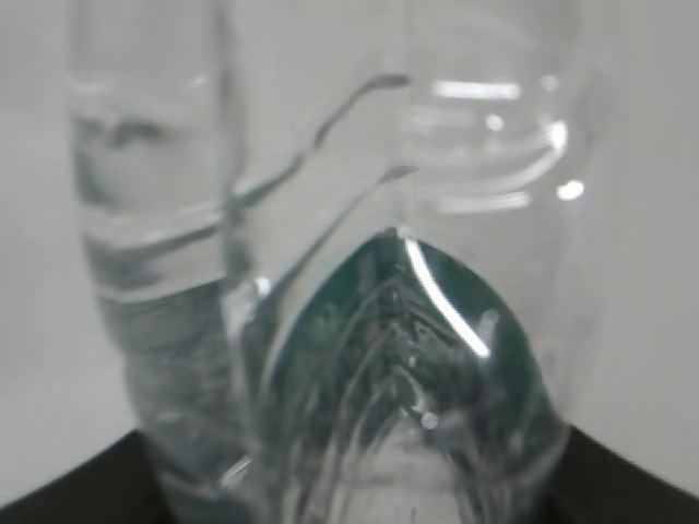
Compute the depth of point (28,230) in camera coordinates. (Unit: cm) In this image, the depth of point (28,230) is roughly 28.1 centimetres.
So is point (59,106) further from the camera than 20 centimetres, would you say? yes
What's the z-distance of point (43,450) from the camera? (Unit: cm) Relative to the camera, point (43,450) sits at a depth of 30.1 centimetres.
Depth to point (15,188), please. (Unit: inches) The z-distance from the camera to point (15,188) is 10.7 inches.
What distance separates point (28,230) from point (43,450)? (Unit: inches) The straight-line distance between point (28,230) and point (43,450) is 4.9 inches.
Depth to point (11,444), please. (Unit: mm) Relative to the camera, point (11,444) sits at a depth of 281 millimetres.
